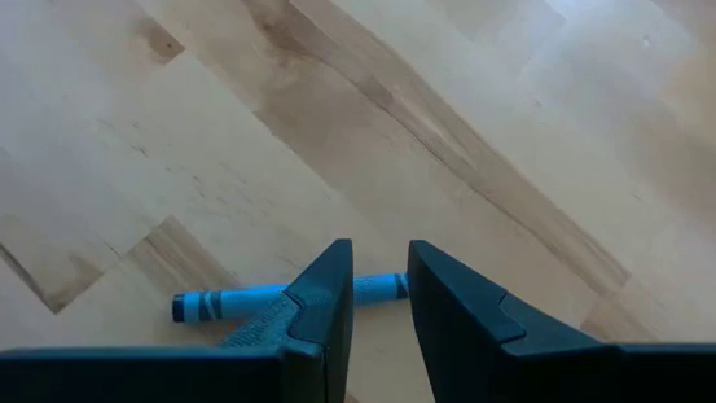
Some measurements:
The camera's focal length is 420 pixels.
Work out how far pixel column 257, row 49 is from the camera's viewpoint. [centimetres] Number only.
15.8

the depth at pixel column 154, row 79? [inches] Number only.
5.9

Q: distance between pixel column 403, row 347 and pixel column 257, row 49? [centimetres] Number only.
11.9

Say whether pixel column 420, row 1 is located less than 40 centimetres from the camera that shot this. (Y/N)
Y.

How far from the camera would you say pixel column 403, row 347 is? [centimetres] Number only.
13.9

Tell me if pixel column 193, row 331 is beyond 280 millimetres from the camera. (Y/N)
N.

